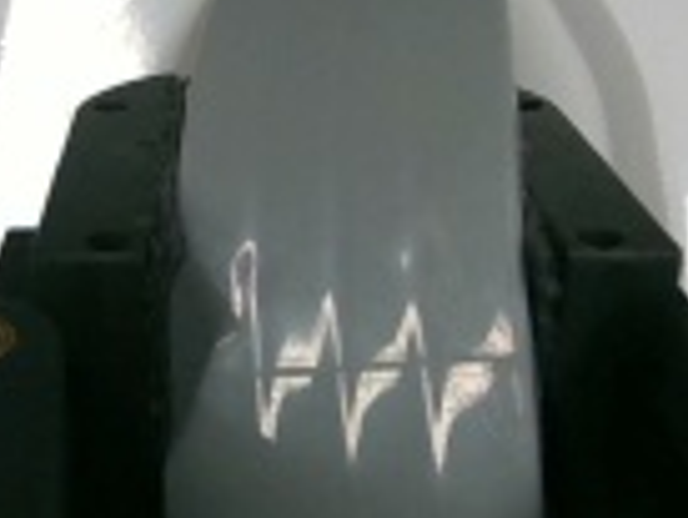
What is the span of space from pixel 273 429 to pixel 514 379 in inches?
0.74

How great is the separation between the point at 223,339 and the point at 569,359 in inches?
1.06

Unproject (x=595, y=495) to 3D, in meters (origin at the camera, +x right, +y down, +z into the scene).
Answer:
(0.020, 0.019, 0.091)

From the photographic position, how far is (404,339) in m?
0.09

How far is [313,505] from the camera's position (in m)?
0.08

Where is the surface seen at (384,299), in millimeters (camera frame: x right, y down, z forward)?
(3, 3, 88)

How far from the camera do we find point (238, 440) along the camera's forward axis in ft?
0.27

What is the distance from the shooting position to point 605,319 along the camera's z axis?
3.41 inches

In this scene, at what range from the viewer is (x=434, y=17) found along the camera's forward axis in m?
0.10

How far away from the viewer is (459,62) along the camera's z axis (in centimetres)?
9.7

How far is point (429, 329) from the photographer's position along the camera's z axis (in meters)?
0.09

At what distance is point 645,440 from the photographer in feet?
0.28

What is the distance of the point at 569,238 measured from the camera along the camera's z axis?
0.09m

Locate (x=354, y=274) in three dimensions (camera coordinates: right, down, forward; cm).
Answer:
(0.1, 0.1, 8.9)

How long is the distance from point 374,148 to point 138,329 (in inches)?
1.02

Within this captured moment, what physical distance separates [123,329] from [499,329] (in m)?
0.03

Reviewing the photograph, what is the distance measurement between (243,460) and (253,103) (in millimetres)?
31
